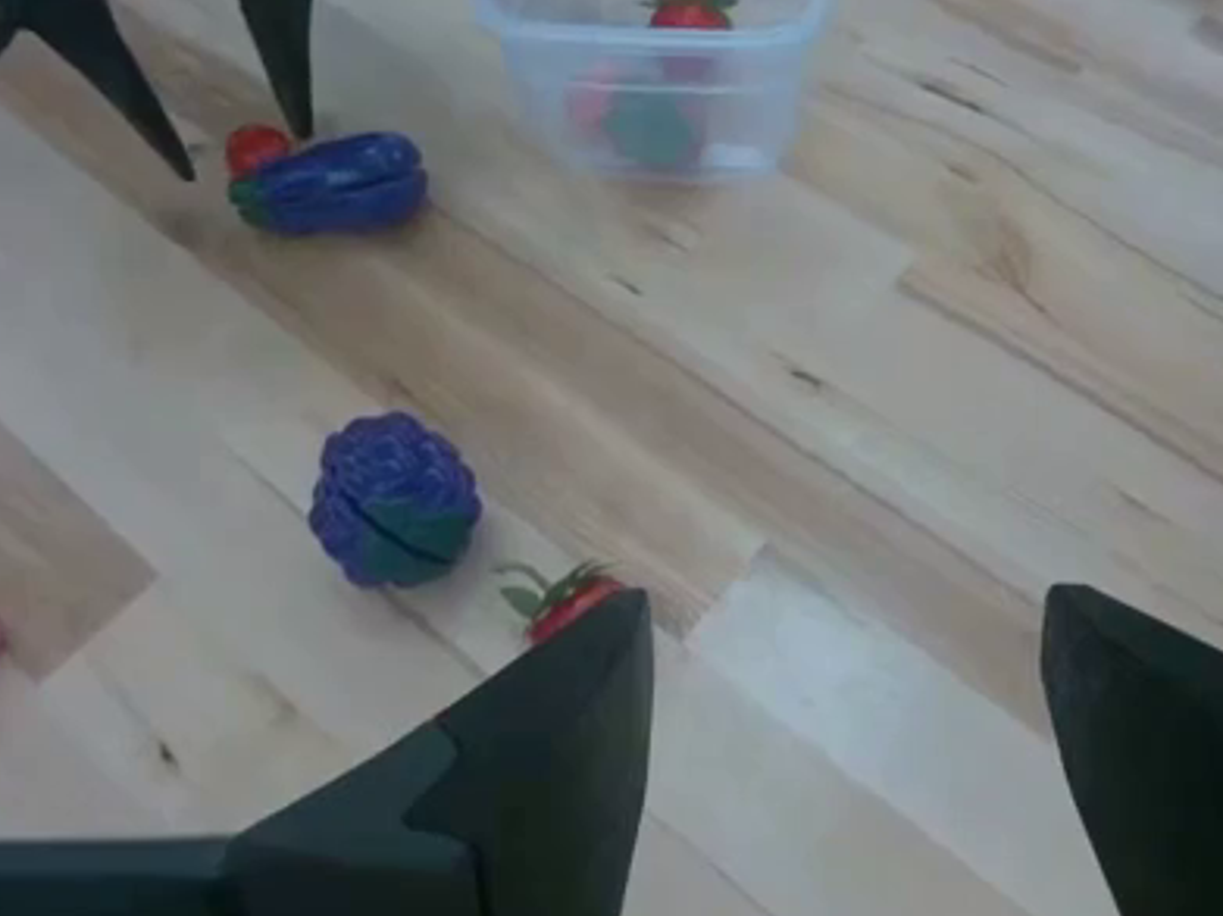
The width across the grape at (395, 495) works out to 5 cm.
